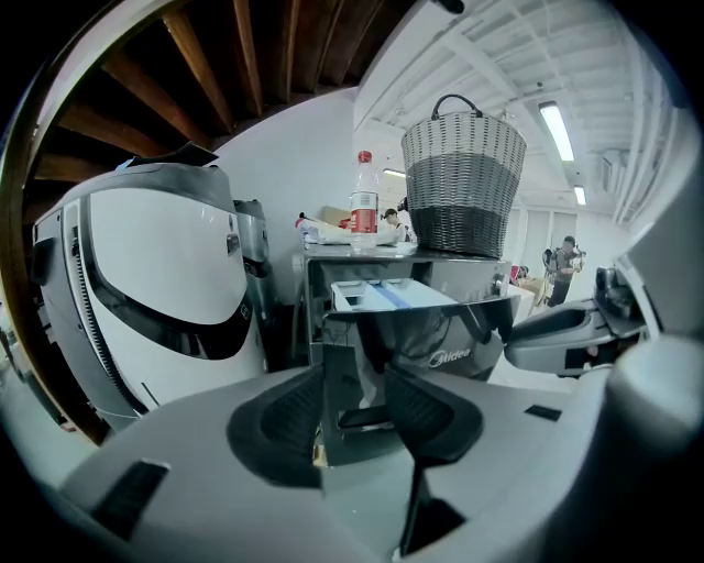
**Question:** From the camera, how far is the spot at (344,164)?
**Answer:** 146.2 centimetres

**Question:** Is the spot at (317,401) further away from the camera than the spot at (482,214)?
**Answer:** no

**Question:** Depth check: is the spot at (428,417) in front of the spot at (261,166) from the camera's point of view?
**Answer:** yes

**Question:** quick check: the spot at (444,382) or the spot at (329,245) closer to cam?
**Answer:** the spot at (444,382)

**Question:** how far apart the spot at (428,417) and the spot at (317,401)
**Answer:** 6.9 centimetres

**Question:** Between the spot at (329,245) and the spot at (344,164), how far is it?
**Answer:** 151.8 centimetres

